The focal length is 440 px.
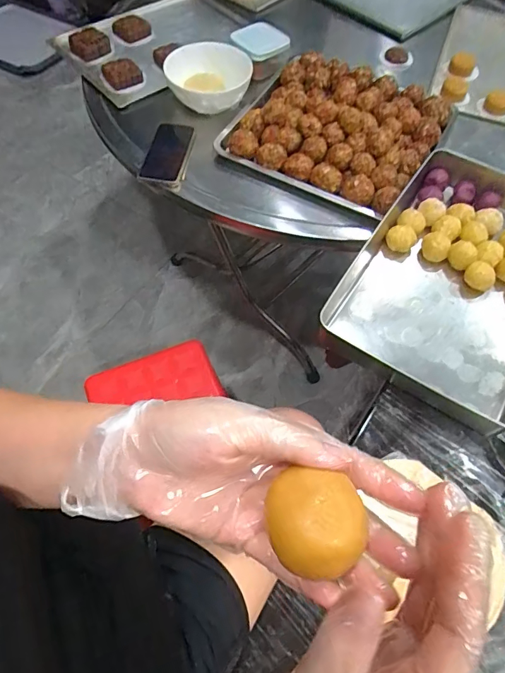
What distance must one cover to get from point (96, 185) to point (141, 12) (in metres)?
0.89

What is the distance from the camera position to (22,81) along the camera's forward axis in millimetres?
2335

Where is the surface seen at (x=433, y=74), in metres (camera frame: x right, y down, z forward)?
(0.417, -0.601, 1.005)

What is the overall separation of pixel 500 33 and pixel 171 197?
887 millimetres

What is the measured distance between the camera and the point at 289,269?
1623mm

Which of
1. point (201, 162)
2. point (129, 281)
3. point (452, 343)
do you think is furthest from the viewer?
point (129, 281)

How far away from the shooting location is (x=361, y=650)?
0.16 m

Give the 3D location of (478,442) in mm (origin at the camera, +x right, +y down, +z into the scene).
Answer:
(297, 140, 577)

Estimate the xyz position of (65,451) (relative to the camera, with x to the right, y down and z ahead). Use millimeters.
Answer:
(-105, 65, 247)

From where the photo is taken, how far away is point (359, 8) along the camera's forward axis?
49.39 inches

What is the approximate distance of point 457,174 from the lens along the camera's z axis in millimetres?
798

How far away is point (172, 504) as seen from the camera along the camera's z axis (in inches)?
8.85

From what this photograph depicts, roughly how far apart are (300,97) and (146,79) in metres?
0.38

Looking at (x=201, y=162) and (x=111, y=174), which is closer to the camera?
(x=201, y=162)

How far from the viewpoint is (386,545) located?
220 mm

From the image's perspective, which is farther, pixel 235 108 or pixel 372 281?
pixel 235 108

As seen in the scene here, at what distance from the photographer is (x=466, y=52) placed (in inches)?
40.38

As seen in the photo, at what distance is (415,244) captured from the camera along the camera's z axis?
733 millimetres

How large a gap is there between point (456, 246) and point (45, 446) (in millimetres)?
666

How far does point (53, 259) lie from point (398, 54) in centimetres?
138.4

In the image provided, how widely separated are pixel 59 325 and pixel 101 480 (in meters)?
1.53

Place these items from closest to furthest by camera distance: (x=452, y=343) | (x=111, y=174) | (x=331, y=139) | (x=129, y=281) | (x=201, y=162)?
(x=452, y=343), (x=331, y=139), (x=201, y=162), (x=129, y=281), (x=111, y=174)

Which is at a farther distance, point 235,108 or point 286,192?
point 235,108
